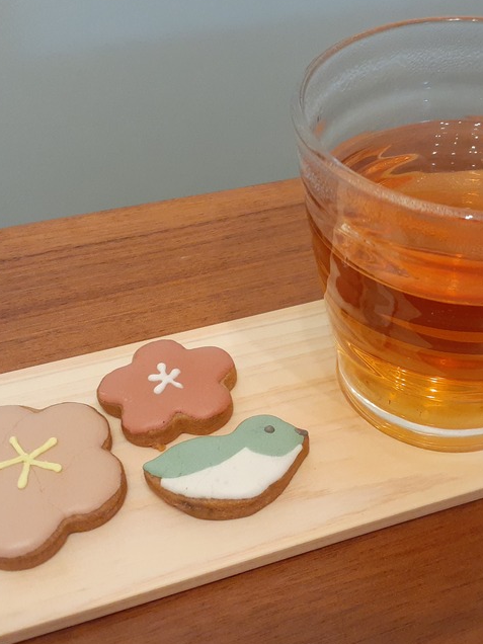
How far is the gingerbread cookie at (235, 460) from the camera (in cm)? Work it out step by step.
Endpoints: (152, 492), (308, 437)
Real size ≈ 4.7 cm
Size in the image = √((308 − 152)² + (492 − 437)²) = 165 px
Focal length ≈ 810 px
Distance from the camera = focal length × real size ÷ size in the image = 810 × 4.7 ÷ 165 = 23.1 cm
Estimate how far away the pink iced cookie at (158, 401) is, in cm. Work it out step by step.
Endpoints: (97, 386), (235, 385)
Real size ≈ 4.3 cm
Size in the image = √((235 − 97)² + (386 − 385)²) = 138 px
Distance from the camera = focal length × real size ÷ size in the image = 810 × 4.3 ÷ 138 = 25.2 cm
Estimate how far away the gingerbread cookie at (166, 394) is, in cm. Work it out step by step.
Endpoints: (97, 388), (233, 388)
Real size ≈ 4.2 cm
Size in the image = 233 − 97 = 136 px
Distance from the camera = focal length × real size ÷ size in the image = 810 × 4.2 ÷ 136 = 25.0 cm
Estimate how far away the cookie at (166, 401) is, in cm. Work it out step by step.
Endpoints: (97, 388), (233, 388)
Real size ≈ 4.2 cm
Size in the image = 233 − 97 = 136 px
Distance from the camera = focal length × real size ÷ size in the image = 810 × 4.2 ÷ 136 = 25.0 cm
